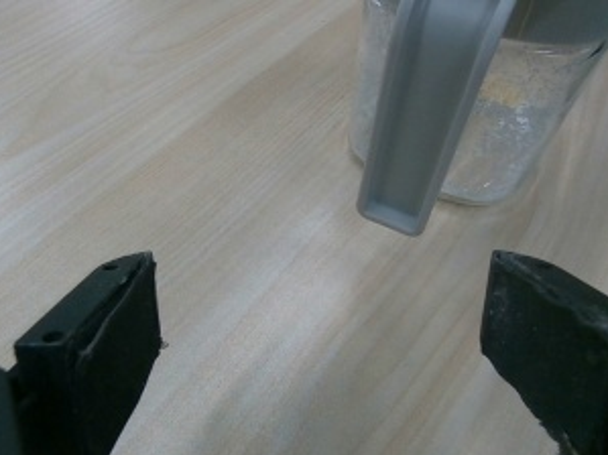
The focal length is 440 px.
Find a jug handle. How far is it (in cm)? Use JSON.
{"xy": [446, 35], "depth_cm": 9.8}
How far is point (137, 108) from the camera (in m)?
0.209
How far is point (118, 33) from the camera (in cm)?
24.7
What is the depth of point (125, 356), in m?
0.079
